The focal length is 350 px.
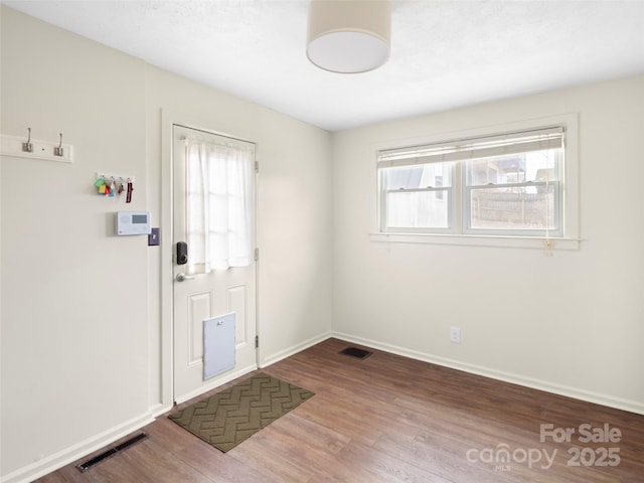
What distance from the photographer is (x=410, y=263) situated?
145 inches

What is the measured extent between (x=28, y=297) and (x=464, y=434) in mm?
2775

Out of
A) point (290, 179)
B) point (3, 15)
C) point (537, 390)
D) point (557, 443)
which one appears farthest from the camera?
point (290, 179)

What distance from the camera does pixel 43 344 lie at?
1963 millimetres

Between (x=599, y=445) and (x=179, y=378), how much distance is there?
9.57 ft

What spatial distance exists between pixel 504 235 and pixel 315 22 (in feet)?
8.09

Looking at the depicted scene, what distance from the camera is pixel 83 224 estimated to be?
212cm

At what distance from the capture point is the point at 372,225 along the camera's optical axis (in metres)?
3.94

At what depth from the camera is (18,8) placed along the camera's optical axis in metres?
1.84

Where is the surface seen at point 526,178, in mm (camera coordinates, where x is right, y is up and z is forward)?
(1797, 552, 3066)

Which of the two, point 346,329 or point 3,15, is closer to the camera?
point 3,15

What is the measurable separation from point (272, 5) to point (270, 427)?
2568 millimetres

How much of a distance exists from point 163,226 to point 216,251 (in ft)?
1.69

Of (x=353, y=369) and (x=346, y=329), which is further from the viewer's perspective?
(x=346, y=329)

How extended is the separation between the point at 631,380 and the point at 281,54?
347 centimetres

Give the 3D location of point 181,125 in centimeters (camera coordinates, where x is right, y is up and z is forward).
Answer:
(-107, 89, 267)

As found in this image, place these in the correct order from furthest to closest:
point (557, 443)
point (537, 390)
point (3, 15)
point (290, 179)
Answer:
point (290, 179)
point (537, 390)
point (557, 443)
point (3, 15)

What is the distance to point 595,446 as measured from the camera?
87.2 inches

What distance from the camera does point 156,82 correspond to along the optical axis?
2508 millimetres

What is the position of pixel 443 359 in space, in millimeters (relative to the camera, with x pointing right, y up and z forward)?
(1212, -1182, 3492)

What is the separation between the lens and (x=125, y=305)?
7.63ft

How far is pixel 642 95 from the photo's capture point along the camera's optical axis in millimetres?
2559

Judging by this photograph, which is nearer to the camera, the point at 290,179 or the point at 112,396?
the point at 112,396
